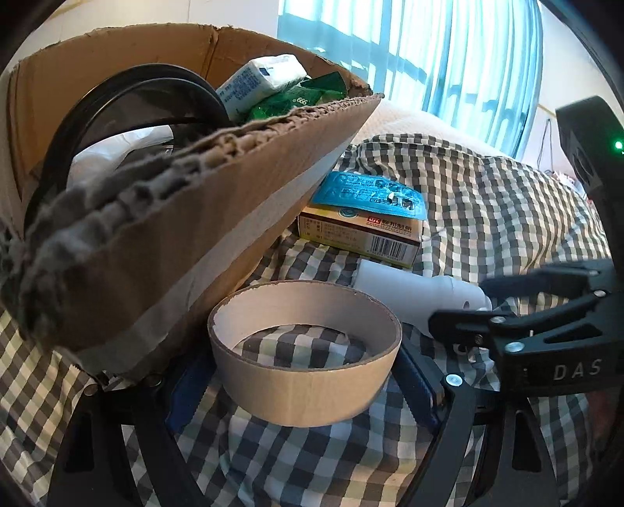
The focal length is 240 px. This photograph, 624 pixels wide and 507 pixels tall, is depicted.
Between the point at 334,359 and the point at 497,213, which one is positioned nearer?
the point at 334,359

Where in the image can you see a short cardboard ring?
(308, 394)

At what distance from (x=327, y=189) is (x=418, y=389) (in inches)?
7.71

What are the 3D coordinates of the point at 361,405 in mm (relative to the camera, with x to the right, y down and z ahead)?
(20, 52, 78)

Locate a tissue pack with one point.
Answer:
(265,78)

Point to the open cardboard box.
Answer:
(195,234)

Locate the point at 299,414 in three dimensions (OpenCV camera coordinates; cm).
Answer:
(-0.3, 5.1, 7.2)

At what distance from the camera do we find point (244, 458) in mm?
103

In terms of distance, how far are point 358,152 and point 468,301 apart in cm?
23.8

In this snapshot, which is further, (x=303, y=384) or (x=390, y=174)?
(x=390, y=174)

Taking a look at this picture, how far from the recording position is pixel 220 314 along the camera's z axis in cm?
11.0

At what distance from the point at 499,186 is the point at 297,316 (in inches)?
10.98

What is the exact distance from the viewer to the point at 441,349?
0.468ft

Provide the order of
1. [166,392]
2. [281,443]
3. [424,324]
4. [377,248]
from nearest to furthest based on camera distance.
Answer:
[166,392], [281,443], [424,324], [377,248]

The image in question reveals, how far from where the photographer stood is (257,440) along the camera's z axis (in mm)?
111

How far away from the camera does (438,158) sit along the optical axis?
0.251 m

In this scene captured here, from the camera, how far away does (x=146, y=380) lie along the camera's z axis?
0.217 ft

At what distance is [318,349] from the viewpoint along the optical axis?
13.5 cm

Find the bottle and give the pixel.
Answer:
(413,289)

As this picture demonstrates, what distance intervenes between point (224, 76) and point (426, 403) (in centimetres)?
35.1

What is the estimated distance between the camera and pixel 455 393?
62mm
